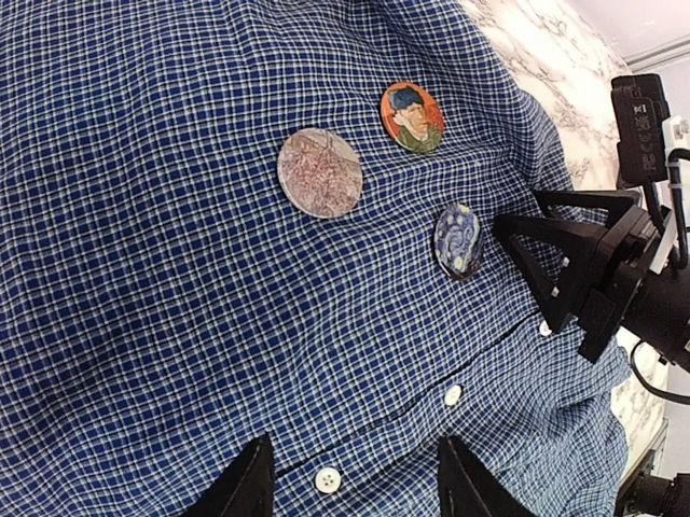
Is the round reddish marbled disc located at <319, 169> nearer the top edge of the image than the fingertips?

Yep.

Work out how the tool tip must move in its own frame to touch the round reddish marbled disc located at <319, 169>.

1.6 centimetres left, then 5.9 centimetres up, then 10.3 centimetres forward.

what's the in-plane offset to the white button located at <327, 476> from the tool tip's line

1.3 centimetres left, then 6.8 centimetres down.

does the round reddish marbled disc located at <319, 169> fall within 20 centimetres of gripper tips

Yep.

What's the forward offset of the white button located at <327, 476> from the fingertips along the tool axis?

Approx. 3.5 centimetres.

